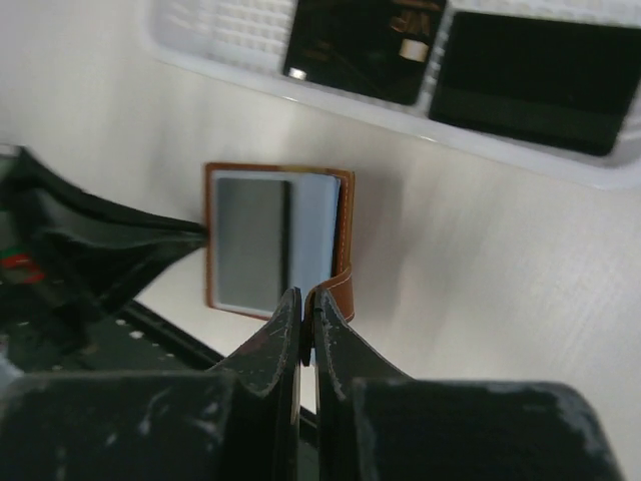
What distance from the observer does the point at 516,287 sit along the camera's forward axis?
209 millimetres

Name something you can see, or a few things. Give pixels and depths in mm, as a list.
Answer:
- white basket (241,24): 242 mm

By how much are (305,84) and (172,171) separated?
118 millimetres

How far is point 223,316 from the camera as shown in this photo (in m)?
0.28

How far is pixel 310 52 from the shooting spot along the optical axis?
0.739 ft

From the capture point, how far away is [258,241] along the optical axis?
251 millimetres

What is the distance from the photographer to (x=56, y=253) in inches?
7.05

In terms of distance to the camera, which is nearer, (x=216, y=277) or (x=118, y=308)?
(x=118, y=308)

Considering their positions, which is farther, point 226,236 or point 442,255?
point 226,236

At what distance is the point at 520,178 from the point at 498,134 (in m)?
0.03

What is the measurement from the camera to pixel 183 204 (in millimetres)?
282

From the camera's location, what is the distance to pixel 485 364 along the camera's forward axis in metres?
0.22

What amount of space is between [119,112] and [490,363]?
30.5 cm

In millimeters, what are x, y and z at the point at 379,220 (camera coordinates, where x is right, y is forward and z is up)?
(35, 231, 13)

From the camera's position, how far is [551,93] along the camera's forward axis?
0.18 m

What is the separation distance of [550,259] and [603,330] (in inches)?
1.73

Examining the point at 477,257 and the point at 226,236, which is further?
the point at 226,236

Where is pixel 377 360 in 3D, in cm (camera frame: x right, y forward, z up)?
(1.2, 8.3, -2.5)
